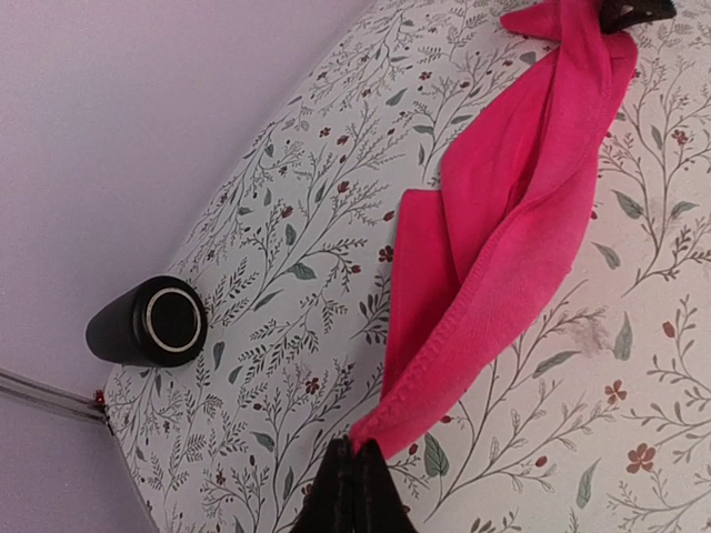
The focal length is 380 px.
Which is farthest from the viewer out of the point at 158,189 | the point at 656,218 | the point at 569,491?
the point at 158,189

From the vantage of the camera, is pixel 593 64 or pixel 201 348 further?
pixel 201 348

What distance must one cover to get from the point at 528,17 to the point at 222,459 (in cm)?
56.9

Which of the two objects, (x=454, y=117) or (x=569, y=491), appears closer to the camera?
(x=569, y=491)

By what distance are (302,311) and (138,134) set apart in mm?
339

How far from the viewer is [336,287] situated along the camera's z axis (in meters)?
0.336

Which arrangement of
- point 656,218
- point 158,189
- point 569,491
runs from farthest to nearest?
point 158,189
point 656,218
point 569,491

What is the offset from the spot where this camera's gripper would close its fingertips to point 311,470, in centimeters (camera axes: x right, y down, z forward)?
(-3.3, 11.3, 17.3)

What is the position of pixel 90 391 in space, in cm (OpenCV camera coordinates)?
(-43.3, 21.5, 49.9)

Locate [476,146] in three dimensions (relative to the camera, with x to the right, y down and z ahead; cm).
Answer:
(10.7, -10.0, 30.6)

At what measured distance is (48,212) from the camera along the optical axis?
383 mm

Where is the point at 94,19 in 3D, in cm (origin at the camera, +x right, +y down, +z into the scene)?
(-32.3, -30.4, 33.2)

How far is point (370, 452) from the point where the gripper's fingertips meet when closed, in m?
0.015

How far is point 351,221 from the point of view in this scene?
1.183 feet

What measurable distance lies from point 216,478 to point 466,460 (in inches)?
9.41

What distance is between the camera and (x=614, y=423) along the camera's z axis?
0.177m

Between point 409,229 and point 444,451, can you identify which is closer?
point 444,451

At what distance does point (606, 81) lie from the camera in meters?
0.262

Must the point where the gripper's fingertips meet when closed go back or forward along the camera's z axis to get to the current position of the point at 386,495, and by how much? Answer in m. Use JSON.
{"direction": "back", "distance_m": 0.028}

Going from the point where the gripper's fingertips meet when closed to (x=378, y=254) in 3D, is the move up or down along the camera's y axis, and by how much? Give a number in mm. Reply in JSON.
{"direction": "up", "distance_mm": 58}

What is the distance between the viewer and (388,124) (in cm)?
39.7

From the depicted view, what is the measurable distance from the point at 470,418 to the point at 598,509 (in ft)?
0.348

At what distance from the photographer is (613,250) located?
0.221 meters

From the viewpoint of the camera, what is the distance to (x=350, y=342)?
30.3 cm

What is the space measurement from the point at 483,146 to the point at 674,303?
0.198m

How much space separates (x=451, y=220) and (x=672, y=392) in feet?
0.662

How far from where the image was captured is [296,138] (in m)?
0.481
